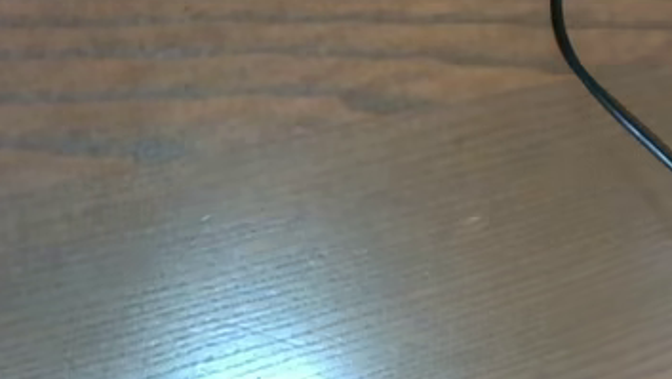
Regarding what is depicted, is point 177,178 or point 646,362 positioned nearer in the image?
point 177,178

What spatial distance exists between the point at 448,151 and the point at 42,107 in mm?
150

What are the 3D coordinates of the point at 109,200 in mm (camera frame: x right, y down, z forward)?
(-79, 5, 234)

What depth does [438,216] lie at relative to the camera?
0.877ft

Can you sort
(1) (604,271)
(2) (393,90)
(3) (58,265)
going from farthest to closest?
(1) (604,271) → (2) (393,90) → (3) (58,265)

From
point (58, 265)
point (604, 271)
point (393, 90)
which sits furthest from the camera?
point (604, 271)

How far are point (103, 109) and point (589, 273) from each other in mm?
225

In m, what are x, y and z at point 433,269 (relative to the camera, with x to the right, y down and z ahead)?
(0.044, 0.036, 0.270)

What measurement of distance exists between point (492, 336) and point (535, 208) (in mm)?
64

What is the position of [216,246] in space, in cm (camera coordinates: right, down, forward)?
(-4.5, 2.2, 24.6)

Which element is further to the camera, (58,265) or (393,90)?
(393,90)

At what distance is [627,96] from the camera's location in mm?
283

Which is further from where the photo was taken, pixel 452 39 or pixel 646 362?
pixel 646 362

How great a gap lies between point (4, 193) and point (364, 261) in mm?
130

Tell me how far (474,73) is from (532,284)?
10.4 cm

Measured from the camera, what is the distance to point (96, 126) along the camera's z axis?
229 millimetres

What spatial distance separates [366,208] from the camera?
0.848 ft

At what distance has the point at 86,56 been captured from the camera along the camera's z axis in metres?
0.225

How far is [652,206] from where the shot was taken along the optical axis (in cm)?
29.7

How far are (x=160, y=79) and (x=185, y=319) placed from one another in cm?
9.0

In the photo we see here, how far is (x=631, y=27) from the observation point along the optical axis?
278mm

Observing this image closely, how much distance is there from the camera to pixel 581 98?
0.907 feet

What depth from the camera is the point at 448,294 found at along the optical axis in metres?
0.274
